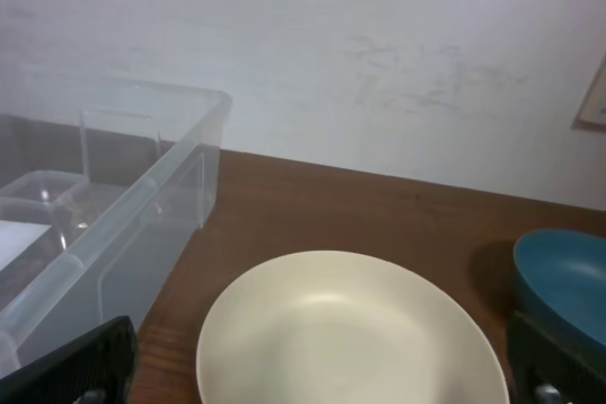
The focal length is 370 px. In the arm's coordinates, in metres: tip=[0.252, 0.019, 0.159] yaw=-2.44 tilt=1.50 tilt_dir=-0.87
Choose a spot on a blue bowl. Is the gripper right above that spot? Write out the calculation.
Blue bowl: at (595, 288)
Where the gripper would land: below the image
Offset right in the image ≈ 0.332 m
Offset up in the image ≈ 0.244 m
Image right, in the arm's axes = (cos(yaw), sin(yaw)) = (cos(-2.44), sin(-2.44)) = (-0.764, -0.645)
Image up, in the arm's axes = (-sin(yaw), cos(yaw)) = (0.645, -0.764)
Move = offset right × image right + offset up × image up = 0.332 × (-0.764, -0.645) + 0.244 × (0.645, -0.764) = (-0.096, -0.401) m
New position = tip + move = (0.252, 0.019) + (-0.096, -0.401) = (0.156, -0.382) m
Distance to move = √((-0.096)² + (-0.401)²) = 0.412 m
Lined up (within 0.02 m)? 0.412 ≥ 0.02, so no
